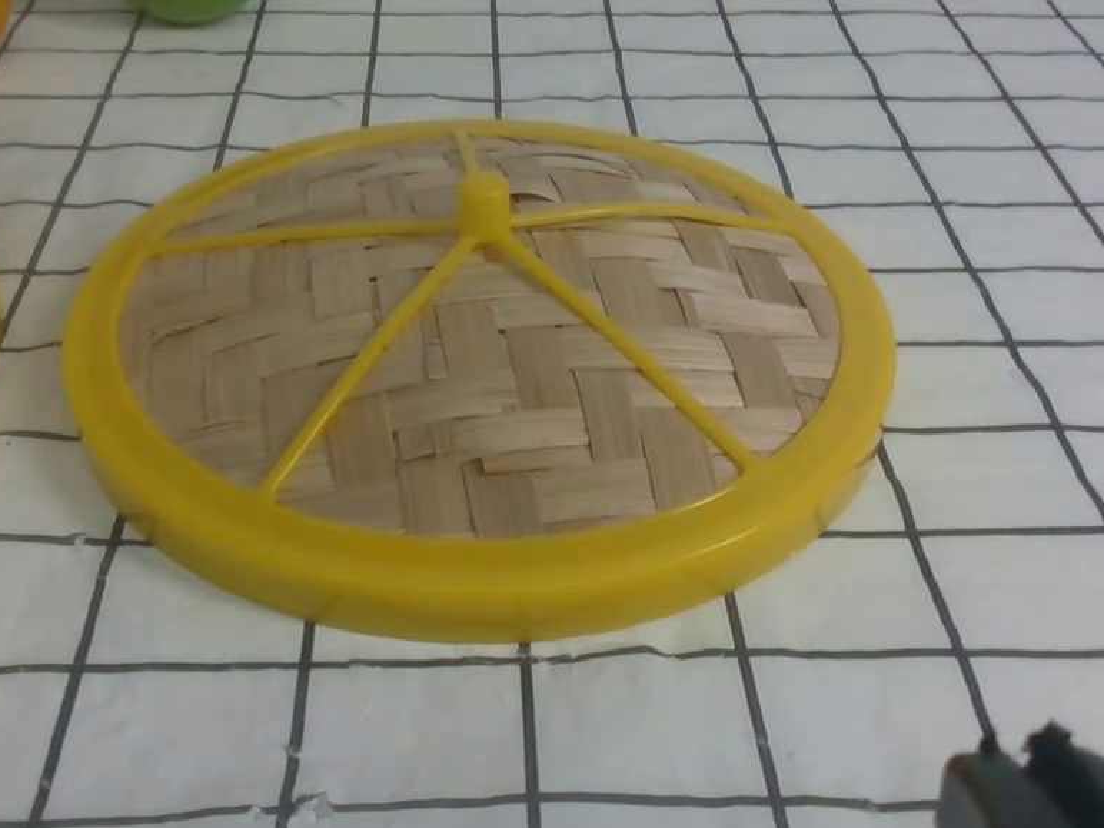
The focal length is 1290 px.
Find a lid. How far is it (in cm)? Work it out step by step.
Position in the image: (488, 371)
Edge pixels: (65, 381), (894, 381)
Size in pixels = 894 − 65 = 829 px
Actual size ≈ 20.9 cm
Distance = focal length × actual size ÷ size in pixels = 1290 × 20.9 ÷ 829 = 32.5 cm
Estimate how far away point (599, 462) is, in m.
0.297
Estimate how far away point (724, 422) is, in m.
0.308
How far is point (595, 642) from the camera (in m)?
0.289
